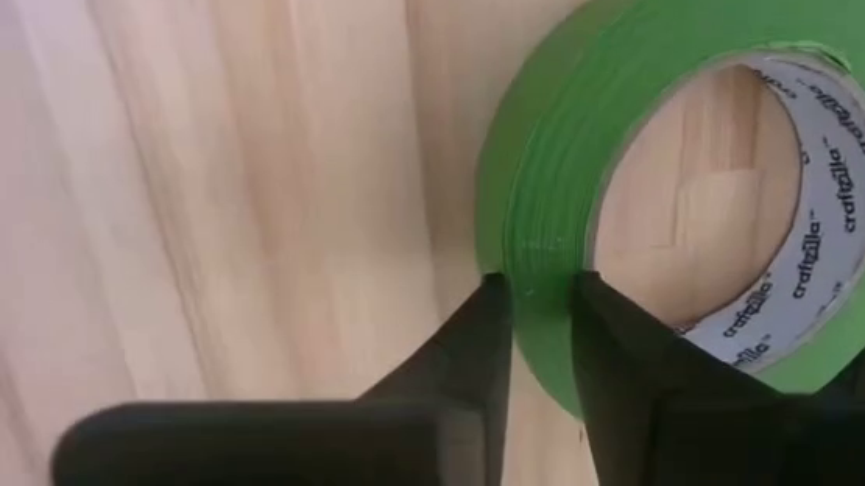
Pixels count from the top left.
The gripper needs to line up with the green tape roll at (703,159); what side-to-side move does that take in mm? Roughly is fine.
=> Right: 46 mm.
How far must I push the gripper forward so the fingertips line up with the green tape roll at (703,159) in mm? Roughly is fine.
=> 35 mm.
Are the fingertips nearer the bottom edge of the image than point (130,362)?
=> No.
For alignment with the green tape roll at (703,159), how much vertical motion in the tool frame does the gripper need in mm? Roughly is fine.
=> Up: 21 mm.
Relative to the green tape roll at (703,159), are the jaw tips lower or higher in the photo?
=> Lower.
